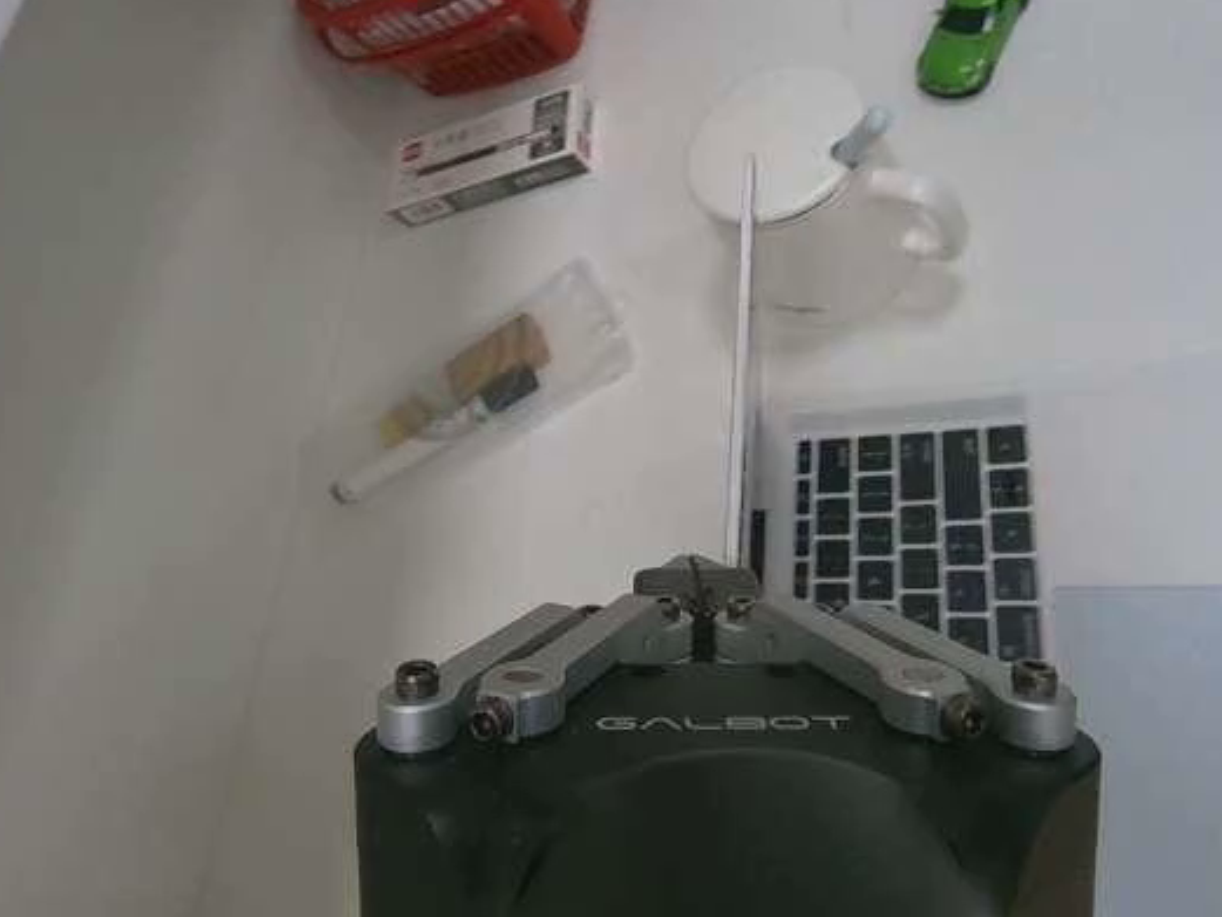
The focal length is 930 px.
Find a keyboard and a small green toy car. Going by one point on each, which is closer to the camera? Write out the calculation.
Keyboard: at (904, 521), depth ≈ 39.2 cm
Small green toy car: at (974, 22), depth ≈ 46.8 cm
Depths: 39.2 < 46.8
Answer: keyboard
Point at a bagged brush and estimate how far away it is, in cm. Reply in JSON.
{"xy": [479, 381], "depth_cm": 52.8}
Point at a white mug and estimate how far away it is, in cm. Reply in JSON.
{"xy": [796, 219], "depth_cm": 38.3}
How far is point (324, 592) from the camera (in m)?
0.535
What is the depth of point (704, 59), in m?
0.578
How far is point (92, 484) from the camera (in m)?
0.459
